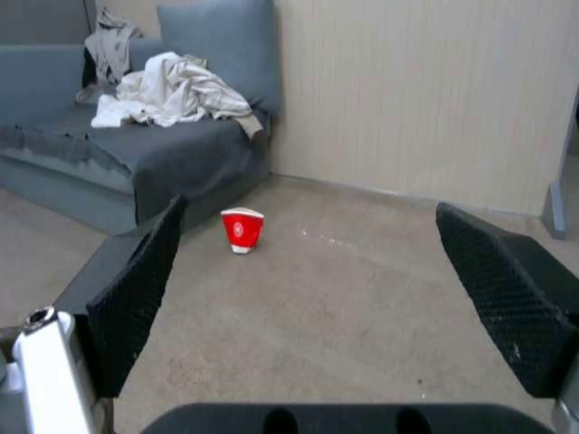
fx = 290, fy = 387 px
the point at (42, 228) depth (from camera) ... 1.22 m.
camera-to-point at (204, 69) distance ... 1.29 m.
the point at (313, 163) depth value ... 1.45 m.
the point at (304, 88)/the point at (196, 255) farther from lens ... The point at (304, 88).
distance from the point at (42, 228) to the point at (389, 196) ... 1.48 m.
depth of the point at (546, 187) ... 1.04 m.
